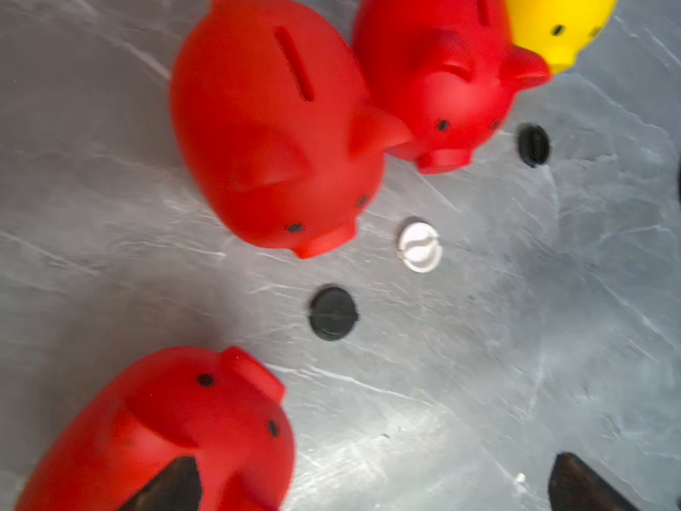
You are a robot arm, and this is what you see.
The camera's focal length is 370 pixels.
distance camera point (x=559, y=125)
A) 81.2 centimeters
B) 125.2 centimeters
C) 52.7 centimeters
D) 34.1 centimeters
D) 34.1 centimeters
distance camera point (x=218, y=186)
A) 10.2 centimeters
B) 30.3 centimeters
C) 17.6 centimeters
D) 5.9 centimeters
C) 17.6 centimeters
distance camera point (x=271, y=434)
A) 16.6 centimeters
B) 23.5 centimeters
A) 16.6 centimeters
